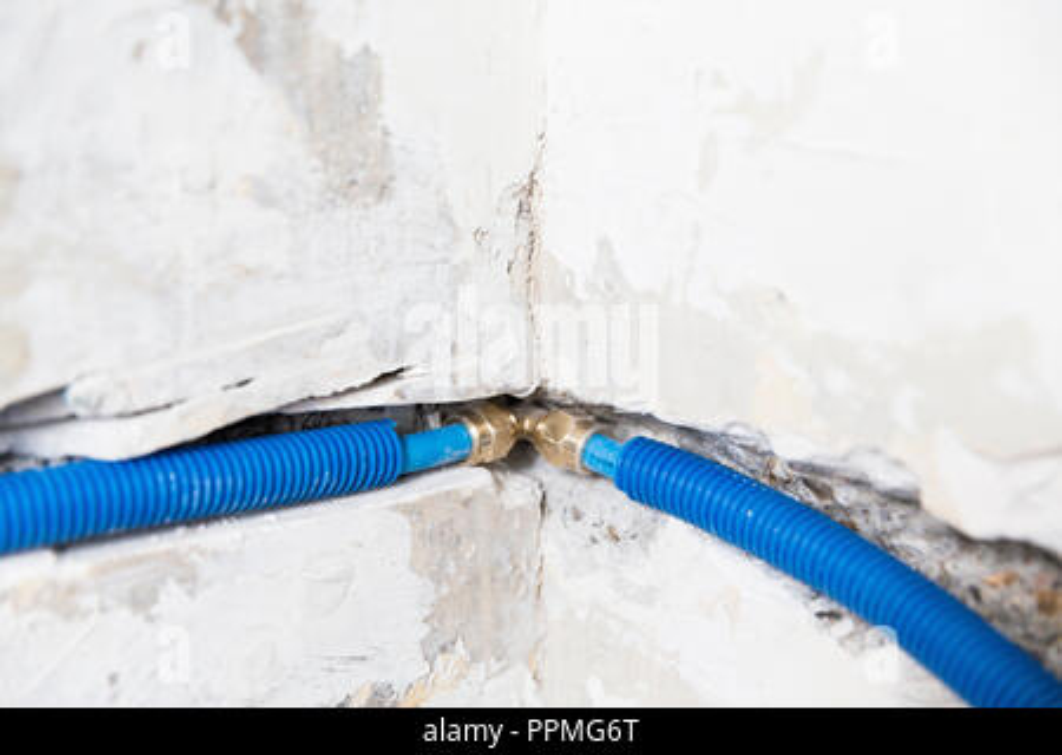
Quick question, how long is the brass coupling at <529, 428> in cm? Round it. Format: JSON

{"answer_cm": 5}

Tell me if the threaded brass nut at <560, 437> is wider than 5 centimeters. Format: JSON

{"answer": false}

